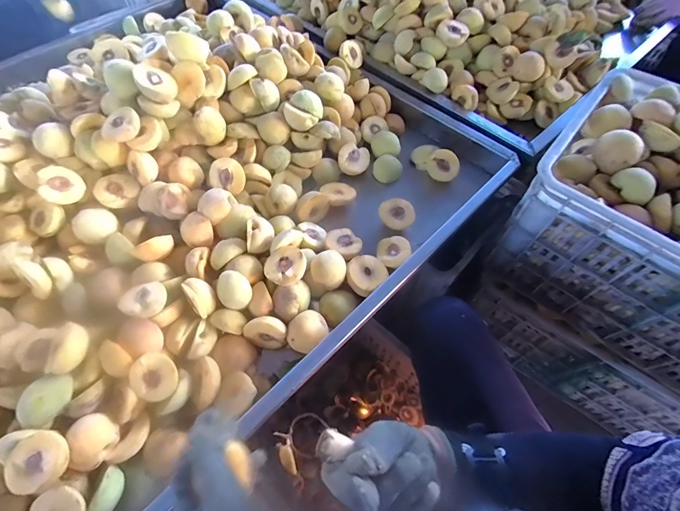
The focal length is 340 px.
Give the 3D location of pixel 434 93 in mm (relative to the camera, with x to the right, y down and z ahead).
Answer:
(206, -352, 743)

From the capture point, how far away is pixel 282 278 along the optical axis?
19.30 inches

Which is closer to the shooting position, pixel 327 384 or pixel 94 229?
pixel 94 229

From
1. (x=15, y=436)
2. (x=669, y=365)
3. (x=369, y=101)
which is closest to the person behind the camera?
(x=15, y=436)

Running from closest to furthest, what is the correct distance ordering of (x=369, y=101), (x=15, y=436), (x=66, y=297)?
(x=15, y=436) < (x=66, y=297) < (x=369, y=101)

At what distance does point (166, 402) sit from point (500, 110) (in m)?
0.828

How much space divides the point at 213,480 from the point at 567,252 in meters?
0.587

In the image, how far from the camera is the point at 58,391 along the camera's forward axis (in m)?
0.428

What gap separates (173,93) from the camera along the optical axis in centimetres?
57.8

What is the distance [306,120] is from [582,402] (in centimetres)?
87.2

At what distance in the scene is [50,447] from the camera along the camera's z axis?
37.4cm

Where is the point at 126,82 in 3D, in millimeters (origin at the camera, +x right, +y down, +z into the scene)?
(-356, -287, 567)

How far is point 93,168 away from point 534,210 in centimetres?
73.8

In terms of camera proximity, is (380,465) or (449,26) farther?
(449,26)

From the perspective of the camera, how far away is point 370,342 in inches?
30.73

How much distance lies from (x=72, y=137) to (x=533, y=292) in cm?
87.5

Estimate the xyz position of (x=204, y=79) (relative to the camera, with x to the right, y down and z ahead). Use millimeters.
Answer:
(-234, -303, 588)

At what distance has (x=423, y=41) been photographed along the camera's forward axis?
2.565 feet

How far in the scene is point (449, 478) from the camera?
1.077ft

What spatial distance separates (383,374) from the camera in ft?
2.482

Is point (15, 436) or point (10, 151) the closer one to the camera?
point (15, 436)

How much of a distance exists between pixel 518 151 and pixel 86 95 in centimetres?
80.2

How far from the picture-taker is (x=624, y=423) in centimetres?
73.9
